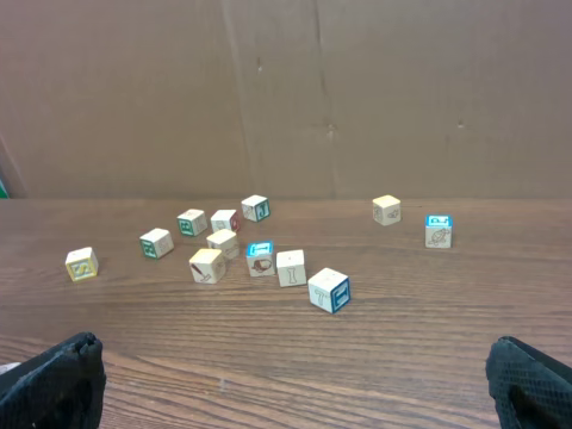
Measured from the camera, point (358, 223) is 55.7 cm away.
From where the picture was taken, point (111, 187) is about 83.3 cm away.
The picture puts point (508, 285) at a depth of 38.5 cm.
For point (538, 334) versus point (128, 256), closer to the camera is point (538, 334).
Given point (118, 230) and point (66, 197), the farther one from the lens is point (66, 197).
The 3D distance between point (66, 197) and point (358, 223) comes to 68.8 cm.
